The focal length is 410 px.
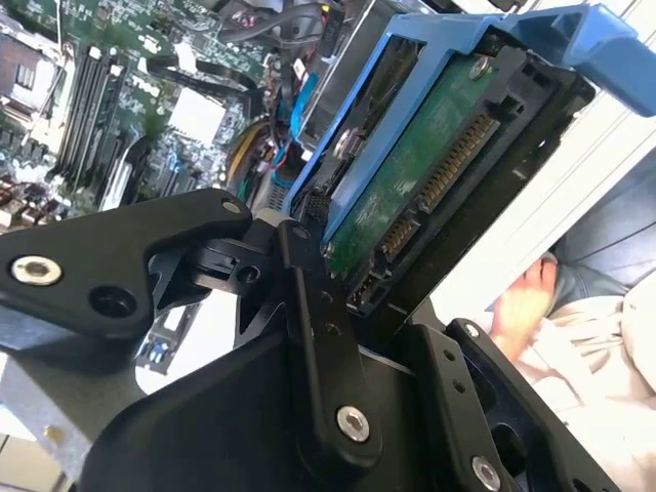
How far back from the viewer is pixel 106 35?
36.7 cm

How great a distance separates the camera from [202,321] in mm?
457

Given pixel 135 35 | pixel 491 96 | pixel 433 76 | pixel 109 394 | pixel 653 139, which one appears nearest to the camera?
pixel 109 394

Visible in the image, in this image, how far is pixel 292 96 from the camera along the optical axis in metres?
0.300

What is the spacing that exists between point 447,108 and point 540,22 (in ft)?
0.082

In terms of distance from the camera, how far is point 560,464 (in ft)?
0.269

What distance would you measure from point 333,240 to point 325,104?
0.590 feet

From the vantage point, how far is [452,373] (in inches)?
3.58

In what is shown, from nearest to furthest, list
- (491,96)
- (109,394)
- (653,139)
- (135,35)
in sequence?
(109,394)
(491,96)
(135,35)
(653,139)

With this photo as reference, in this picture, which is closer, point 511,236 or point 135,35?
point 135,35

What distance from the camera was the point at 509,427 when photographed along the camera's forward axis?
0.316ft

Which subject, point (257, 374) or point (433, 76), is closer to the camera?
point (257, 374)

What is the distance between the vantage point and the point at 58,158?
417 mm

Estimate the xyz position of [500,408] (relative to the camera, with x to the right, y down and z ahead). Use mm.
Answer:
(43, 41, 100)

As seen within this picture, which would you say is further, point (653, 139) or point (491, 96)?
point (653, 139)

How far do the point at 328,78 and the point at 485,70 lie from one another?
20.0 cm

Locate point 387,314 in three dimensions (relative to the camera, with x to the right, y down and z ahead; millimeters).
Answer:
(16, 18, 107)

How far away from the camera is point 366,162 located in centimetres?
12.6

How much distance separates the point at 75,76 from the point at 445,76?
0.403 meters

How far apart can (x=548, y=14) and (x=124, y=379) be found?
0.103 m

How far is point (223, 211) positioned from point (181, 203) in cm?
1.0

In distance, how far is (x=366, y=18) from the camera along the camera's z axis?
9.87 inches

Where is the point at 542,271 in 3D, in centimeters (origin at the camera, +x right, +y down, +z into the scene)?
(35.5, 4.3, 66.3)
